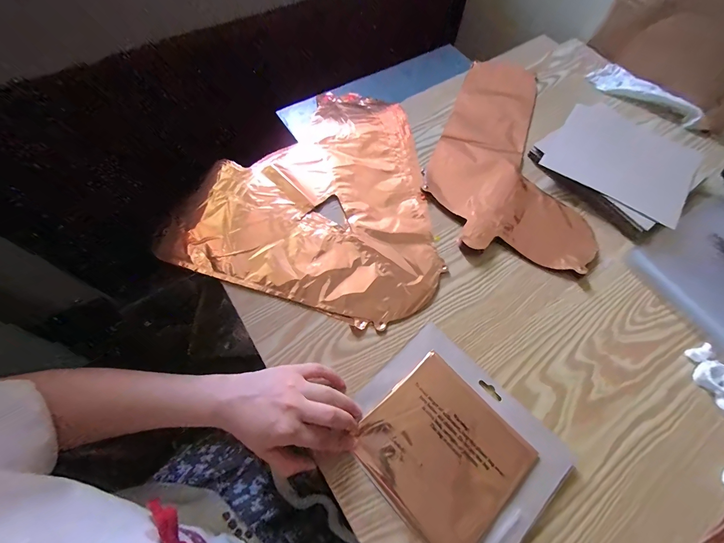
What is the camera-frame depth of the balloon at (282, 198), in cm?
46.8
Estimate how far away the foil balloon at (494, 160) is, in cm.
50.8
